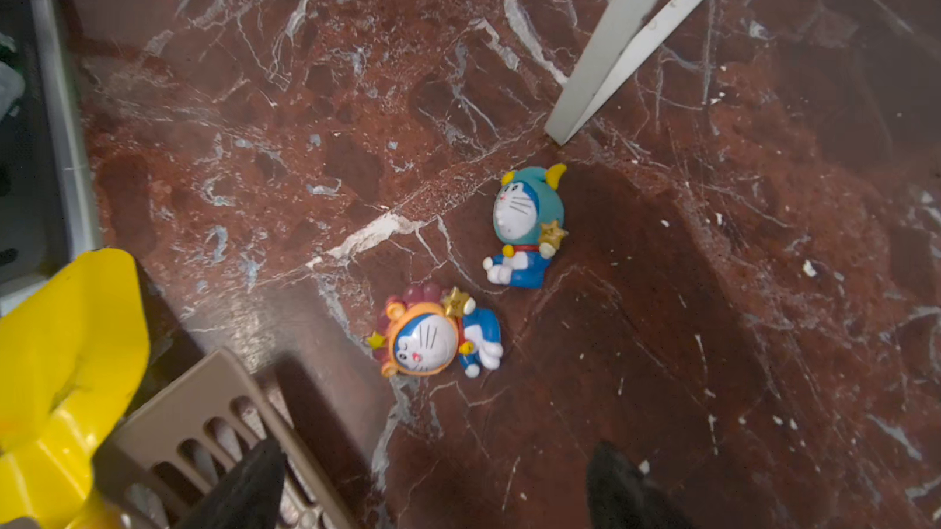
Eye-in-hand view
Quick one: tapping the teal figurine at (526,219) to move it nearer the yellow scoop at (59,365). left or right side, as seen in the image?
A: right
B: left
Answer: A: right
Quick one: tapping the teal figurine at (526,219) to move it nearer the brown slotted sieve at (222,427). left or right side, as seen in the image?
A: left
B: right
Answer: B: right
If the yellow scoop at (59,365) started tipping sideways toward the brown slotted sieve at (222,427), which side of the yellow scoop at (59,365), left or right as the camera sees it, would need a brace?
A: left
B: right
Answer: B: right
